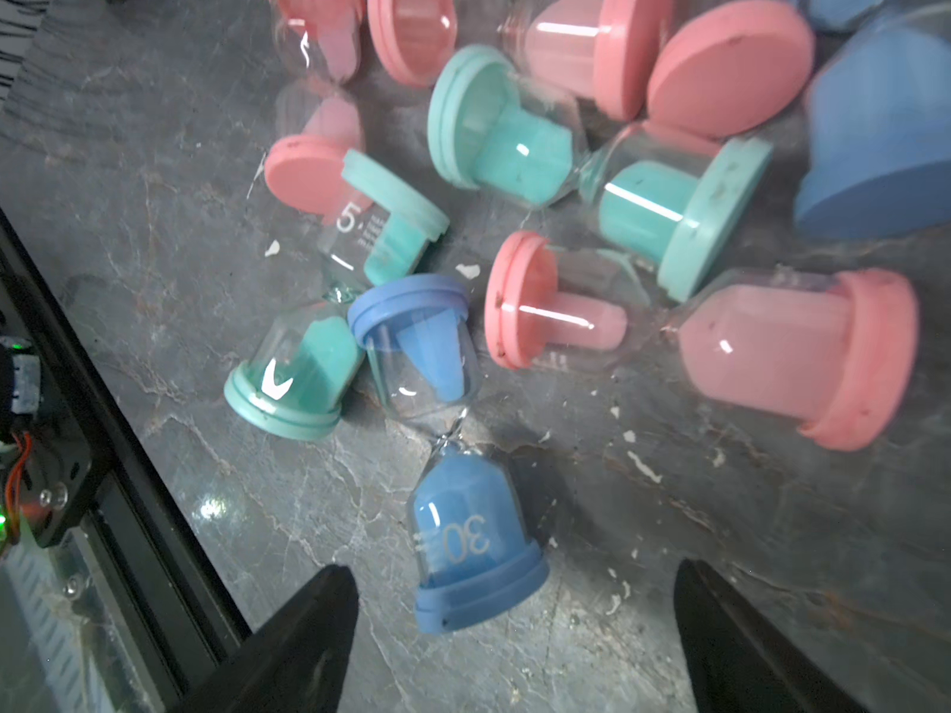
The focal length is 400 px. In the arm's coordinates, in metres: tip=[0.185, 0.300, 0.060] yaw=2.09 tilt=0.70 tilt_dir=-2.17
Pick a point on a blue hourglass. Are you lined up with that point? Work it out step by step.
Blue hourglass: at (450, 457)
Spot straight below the gripper: (567, 529)
Offset right in the picture ≈ -0.033 m
Offset up in the picture ≈ 0.025 m
Picture right, in the arm's axes = (cos(yaw), sin(yaw)) = (cos(2.09), sin(2.09)) = (-0.496, 0.868)
Picture up, in the arm's axes = (-sin(yaw), cos(yaw)) = (-0.868, -0.496)
Move = offset right * picture right + offset up * picture up = -0.033 * (-0.496, 0.868) + 0.025 * (-0.868, -0.496) = (-0.005, -0.041) m
Goal = tip + move = (0.185, 0.300) + (-0.005, -0.041) = (0.180, 0.259) m
Length of the move = sqrt((-0.005)^2 + (-0.041)^2) = 0.041 m
Lined up (within 0.02 m)? 0.041 >= 0.02, so no
